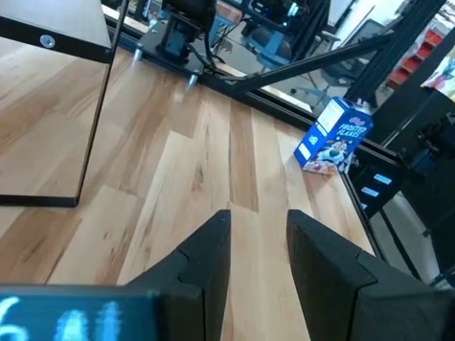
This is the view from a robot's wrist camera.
Viewed in portrait after a clockwise quarter-turn, does the black frame bar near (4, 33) lie toward the top or bottom?
Top
To move the black frame bar farther from the middle of the picture, which way would it have to go, right or left?
Left
